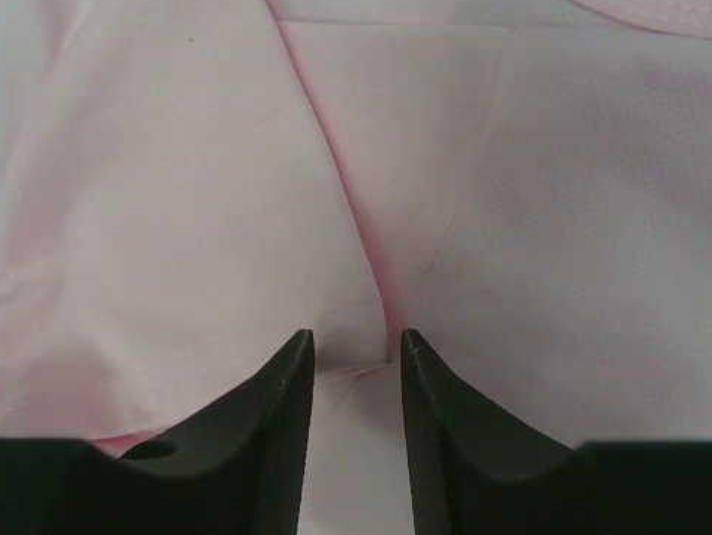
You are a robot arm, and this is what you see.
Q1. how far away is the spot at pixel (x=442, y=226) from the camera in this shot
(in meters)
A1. Roughly 0.153 meters

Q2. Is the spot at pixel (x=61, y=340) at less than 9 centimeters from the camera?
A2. No

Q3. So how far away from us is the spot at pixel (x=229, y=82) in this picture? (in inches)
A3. Roughly 6.5 inches

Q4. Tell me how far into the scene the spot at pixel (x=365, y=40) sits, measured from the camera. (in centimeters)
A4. Roughly 15.3 centimeters

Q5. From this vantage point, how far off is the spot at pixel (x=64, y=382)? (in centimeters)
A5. Roughly 18.9 centimeters

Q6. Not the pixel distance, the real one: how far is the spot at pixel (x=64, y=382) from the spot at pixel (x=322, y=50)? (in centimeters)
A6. Roughly 13.3 centimeters

